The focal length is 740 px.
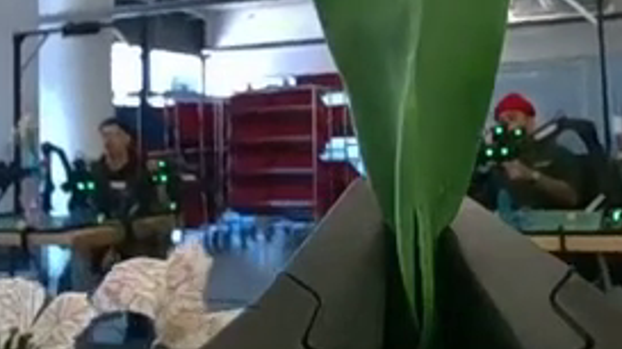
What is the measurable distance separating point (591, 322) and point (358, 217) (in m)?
0.033

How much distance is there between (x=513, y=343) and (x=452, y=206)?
0.076ft

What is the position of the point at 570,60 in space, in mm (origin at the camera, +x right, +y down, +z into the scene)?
(1661, -727, 4603)

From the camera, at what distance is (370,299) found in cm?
7.1

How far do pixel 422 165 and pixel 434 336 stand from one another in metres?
0.019

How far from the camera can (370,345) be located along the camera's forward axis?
0.064m

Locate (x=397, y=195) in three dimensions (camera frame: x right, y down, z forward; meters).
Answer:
(0.010, 0.002, 0.085)

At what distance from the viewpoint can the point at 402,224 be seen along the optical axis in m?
0.089

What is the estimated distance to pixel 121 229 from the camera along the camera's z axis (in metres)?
3.187

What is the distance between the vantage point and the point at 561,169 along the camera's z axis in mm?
2903

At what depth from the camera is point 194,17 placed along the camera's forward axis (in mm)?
5463

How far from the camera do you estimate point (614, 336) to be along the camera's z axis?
0.064 m

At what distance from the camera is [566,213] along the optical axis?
280.5 centimetres

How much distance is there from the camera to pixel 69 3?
5.500 meters

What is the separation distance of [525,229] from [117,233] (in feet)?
5.414

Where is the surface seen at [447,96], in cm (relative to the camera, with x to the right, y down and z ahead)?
(1.6, -0.9, 8.4)
